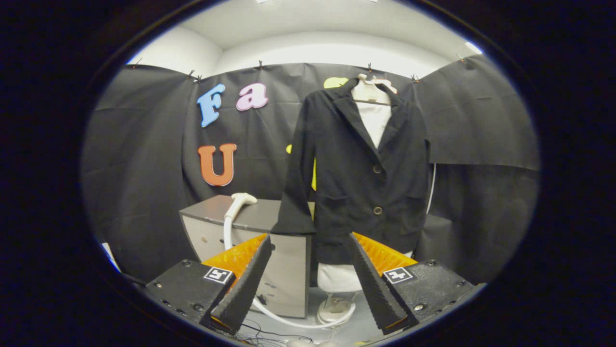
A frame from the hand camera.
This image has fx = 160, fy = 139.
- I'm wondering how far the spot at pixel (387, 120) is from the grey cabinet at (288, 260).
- 568 millimeters.
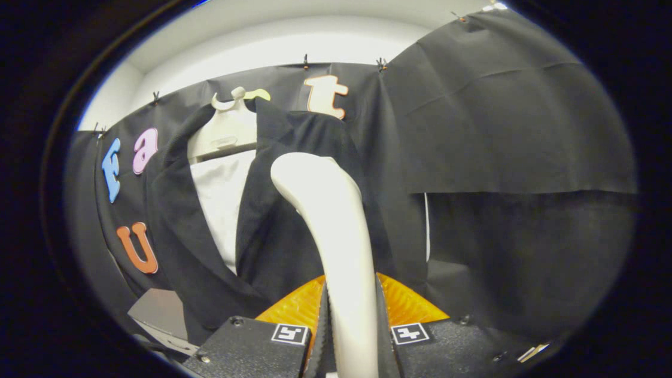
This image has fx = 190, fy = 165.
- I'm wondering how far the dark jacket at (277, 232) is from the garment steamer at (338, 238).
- 148 millimeters.
